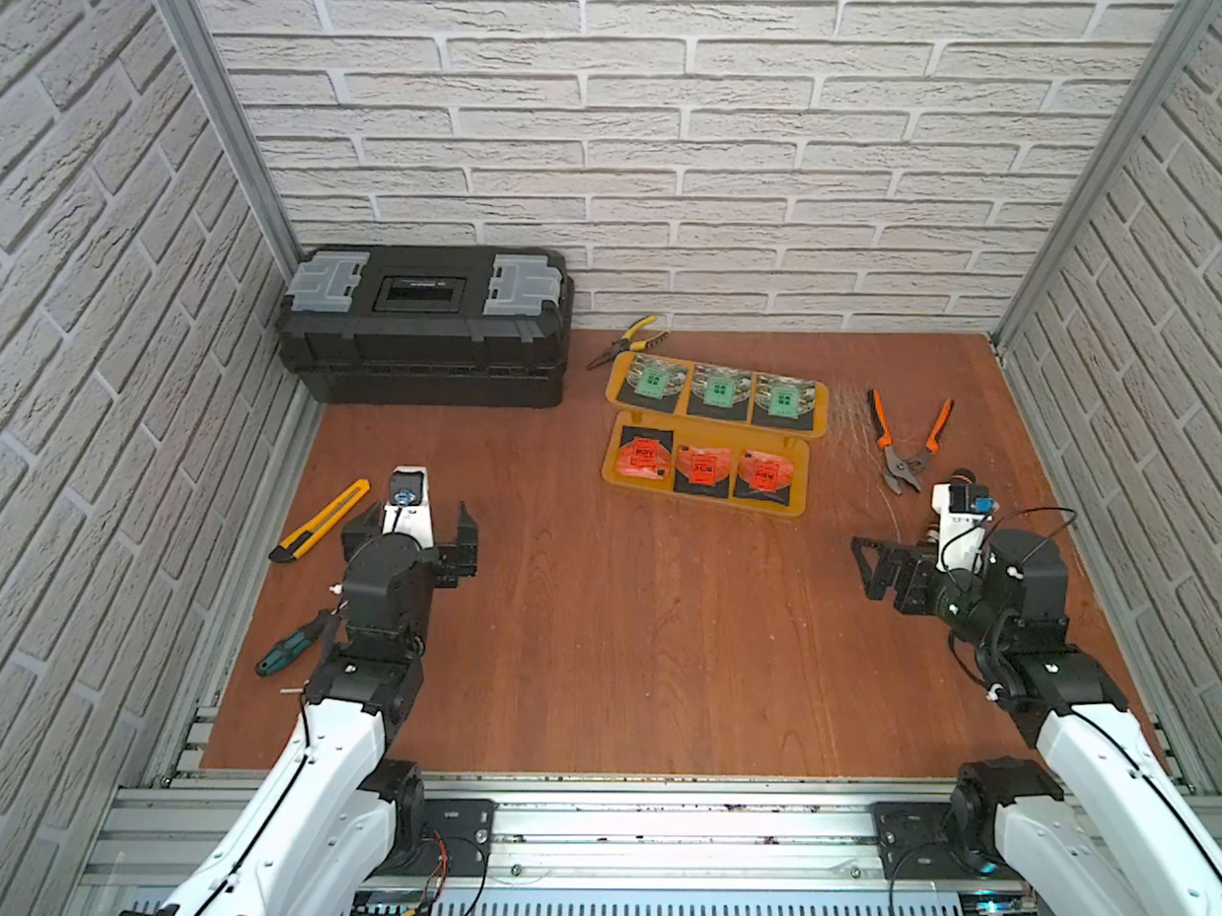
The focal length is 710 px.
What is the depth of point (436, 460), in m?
1.069
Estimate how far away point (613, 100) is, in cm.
95.0
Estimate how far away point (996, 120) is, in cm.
97.3
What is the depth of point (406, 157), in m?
1.015
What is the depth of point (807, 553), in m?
0.977
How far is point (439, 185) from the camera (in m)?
1.054
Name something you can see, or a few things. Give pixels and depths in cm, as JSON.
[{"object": "black plastic toolbox", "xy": [397, 325], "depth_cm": 100.7}, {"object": "yellow utility knife", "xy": [328, 517], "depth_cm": 98.8}, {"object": "yellow black small pliers", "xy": [634, 338], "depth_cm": 122.3}, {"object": "orange handled groove pliers", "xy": [898, 472], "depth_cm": 104.4}]
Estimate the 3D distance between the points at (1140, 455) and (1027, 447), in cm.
16.5
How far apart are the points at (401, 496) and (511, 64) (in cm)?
57.3
